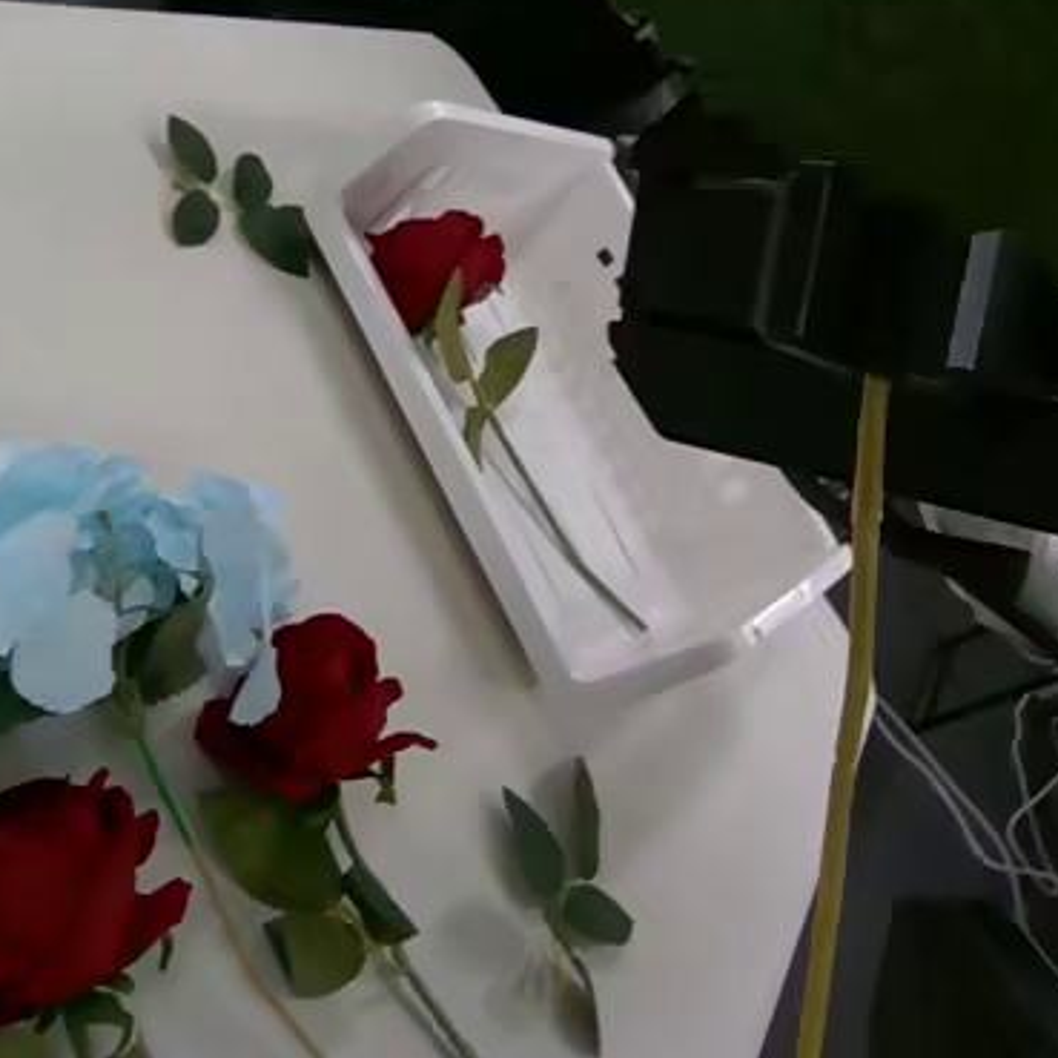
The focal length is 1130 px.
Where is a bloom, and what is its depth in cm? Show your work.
Position in the image: (414, 268)
Opposite edges: (385, 289), (485, 234)
Size in the image = √((485 - 385)² + (289 - 234)²) = 114 px
True size ≈ 7.2 cm
Distance = focal length × true size / size in the image = 1130 × 7.2 / 114 = 71.4 cm
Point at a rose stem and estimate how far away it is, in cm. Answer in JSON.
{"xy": [394, 961], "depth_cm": 48.3}
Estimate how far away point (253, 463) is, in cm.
58.8
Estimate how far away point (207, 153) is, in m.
0.69
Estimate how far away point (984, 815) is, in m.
2.85
